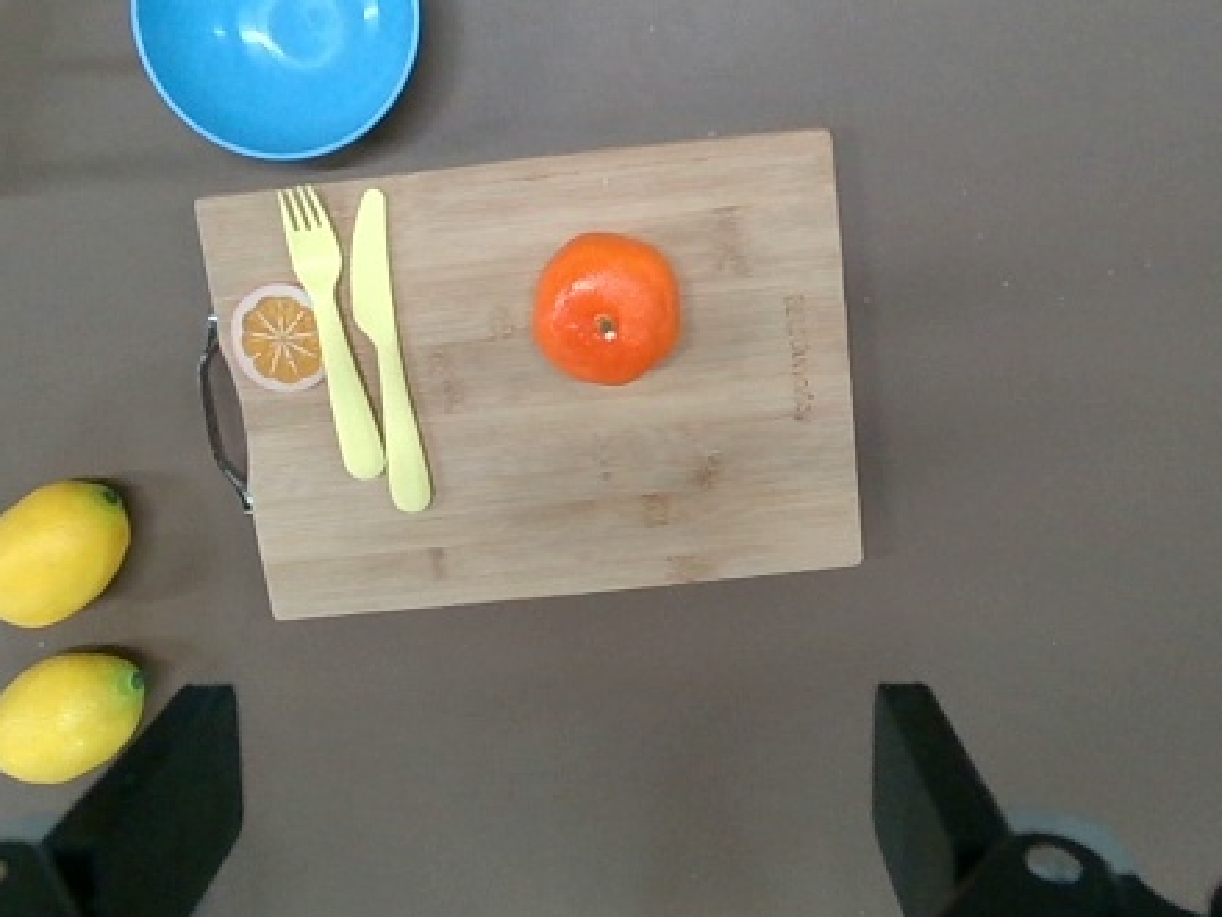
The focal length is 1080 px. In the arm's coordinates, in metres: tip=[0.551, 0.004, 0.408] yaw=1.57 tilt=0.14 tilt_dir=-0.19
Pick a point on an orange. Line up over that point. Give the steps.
Orange: at (606, 312)
Where the gripper would land: (624, 269)
Offset right in the image ≈ -0.008 m
Offset up in the image ≈ -0.020 m
Image right, in the arm's axes = (cos(yaw), sin(yaw)) = (cos(1.57), sin(1.57)) = (0.001, 1.000)
Image up, in the arm's axes = (-sin(yaw), cos(yaw)) = (-1.000, 0.001)
Move = offset right * image right + offset up * image up = -0.008 * (0.001, 1.000) + (-0.020) * (-1.000, 0.001) = (0.020, -0.008) m
New position = tip + move = (0.551, 0.004) + (0.020, -0.008) = (0.571, -0.004) m
Distance to move = sqrt(0.020^2 + (-0.008)^2) = 0.022 m
Lined up before moving (within 0.02 m)? 0.022 >= 0.02, so no
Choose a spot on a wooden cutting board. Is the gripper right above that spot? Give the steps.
Wooden cutting board: at (537, 512)
Where the gripper would land: (624, 269)
Offset right in the image ≈ -0.052 m
Offset up in the image ≈ -0.142 m
Image right, in the arm's axes = (cos(yaw), sin(yaw)) = (cos(1.57), sin(1.57)) = (0.001, 1.000)
Image up, in the arm's axes = (-sin(yaw), cos(yaw)) = (-1.000, 0.001)
Move = offset right * image right + offset up * image up = -0.052 * (0.001, 1.000) + (-0.142) * (-1.000, 0.001) = (0.142, -0.052) m
New position = tip + move = (0.551, 0.004) + (0.142, -0.052) = (0.693, -0.048) m
Distance to move = sqrt(0.142^2 + (-0.052)^2) = 0.151 m
Lined up (within 0.02 m)? 0.151 >= 0.02, so no
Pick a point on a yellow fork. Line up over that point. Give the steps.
Yellow fork: at (331, 329)
Where the gripper would land: (624, 269)
Offset right in the image ≈ -0.154 m
Offset up in the image ≈ -0.037 m
Image right, in the arm's axes = (cos(yaw), sin(yaw)) = (cos(1.57), sin(1.57)) = (0.001, 1.000)
Image up, in the arm's axes = (-sin(yaw), cos(yaw)) = (-1.000, 0.001)
Move = offset right * image right + offset up * image up = -0.154 * (0.001, 1.000) + (-0.037) * (-1.000, 0.001) = (0.037, -0.154) m
New position = tip + move = (0.551, 0.004) + (0.037, -0.154) = (0.588, -0.150) m
Distance to move = sqrt(0.037^2 + (-0.154)^2) = 0.158 m
Lined up before moving (within 0.02 m)? 0.158 >= 0.02, so no
